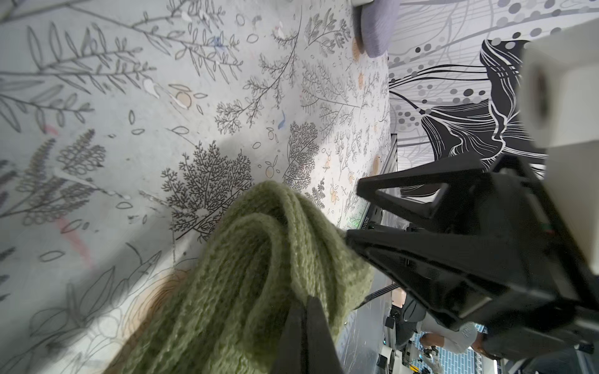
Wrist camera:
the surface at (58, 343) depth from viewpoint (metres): 0.076
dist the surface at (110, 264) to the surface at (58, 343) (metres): 0.027
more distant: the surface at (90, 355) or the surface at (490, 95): surface at (490, 95)
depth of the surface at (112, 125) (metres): 0.082
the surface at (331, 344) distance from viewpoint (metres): 0.066
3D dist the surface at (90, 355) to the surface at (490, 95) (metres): 0.651
